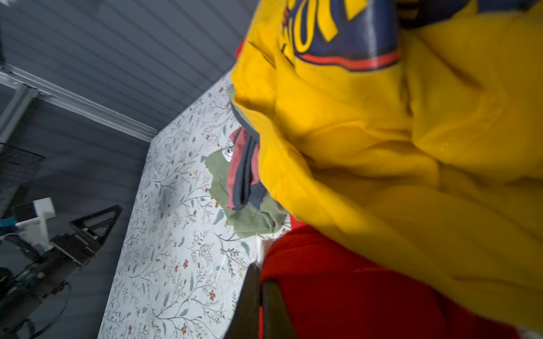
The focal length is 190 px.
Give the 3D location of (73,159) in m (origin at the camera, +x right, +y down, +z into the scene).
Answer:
(-0.643, -0.015, 0.649)

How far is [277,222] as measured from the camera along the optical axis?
0.246 m

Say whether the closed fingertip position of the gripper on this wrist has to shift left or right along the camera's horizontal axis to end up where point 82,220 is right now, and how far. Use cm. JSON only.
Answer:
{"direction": "left", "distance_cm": 31.1}

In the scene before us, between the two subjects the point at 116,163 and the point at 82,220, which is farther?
the point at 116,163

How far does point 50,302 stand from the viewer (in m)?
0.542

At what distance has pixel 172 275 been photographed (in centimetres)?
39.5

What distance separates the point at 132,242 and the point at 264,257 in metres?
0.685

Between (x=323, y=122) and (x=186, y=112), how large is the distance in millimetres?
597

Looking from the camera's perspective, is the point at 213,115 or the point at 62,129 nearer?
the point at 213,115

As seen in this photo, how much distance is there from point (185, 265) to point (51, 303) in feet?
1.703

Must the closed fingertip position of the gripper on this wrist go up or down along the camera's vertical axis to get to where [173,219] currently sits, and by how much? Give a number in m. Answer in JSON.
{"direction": "down", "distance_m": 0.075}

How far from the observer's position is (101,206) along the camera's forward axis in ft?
2.219

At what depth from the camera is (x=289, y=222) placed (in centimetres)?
24.4

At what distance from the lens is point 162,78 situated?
1.938 feet

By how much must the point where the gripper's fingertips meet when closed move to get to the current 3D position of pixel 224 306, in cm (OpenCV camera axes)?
(-5.3, 14.2, 18.2)

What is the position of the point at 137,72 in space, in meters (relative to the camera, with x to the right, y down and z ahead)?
(-0.376, -0.259, 0.573)

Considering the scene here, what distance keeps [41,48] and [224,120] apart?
1.787 feet

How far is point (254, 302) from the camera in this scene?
67mm

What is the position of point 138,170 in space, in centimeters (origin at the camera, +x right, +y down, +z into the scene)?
(-51.5, 2.2, 79.2)

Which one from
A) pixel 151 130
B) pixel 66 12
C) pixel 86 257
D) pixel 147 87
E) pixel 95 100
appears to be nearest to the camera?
pixel 86 257

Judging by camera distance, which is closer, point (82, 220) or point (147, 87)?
point (82, 220)

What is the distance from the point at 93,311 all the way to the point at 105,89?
0.675 meters

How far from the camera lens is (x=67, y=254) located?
31.5 centimetres

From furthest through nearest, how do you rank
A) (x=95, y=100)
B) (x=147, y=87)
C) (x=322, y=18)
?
1. (x=95, y=100)
2. (x=147, y=87)
3. (x=322, y=18)

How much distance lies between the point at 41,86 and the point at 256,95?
834mm

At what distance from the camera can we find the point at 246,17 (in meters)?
0.426

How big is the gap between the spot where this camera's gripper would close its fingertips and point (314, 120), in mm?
90
